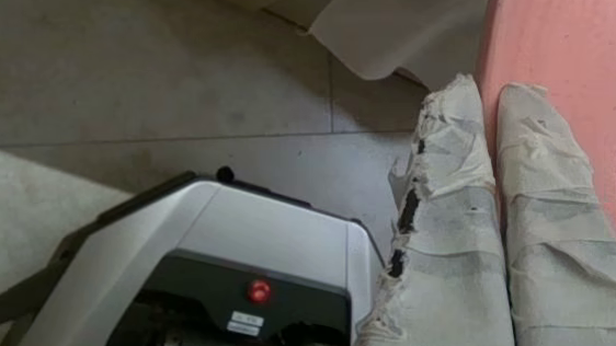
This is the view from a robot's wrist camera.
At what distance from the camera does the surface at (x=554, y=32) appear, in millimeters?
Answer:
154mm from the camera.
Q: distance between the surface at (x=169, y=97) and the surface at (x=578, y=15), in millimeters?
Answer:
Estimated: 1010mm.
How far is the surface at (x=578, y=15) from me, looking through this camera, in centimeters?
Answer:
15.6cm, roughly.
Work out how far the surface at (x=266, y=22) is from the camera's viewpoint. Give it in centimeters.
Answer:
About 116.4cm.
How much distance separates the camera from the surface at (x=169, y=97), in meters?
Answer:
1.127m, roughly.
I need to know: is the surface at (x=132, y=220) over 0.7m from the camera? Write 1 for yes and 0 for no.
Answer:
1
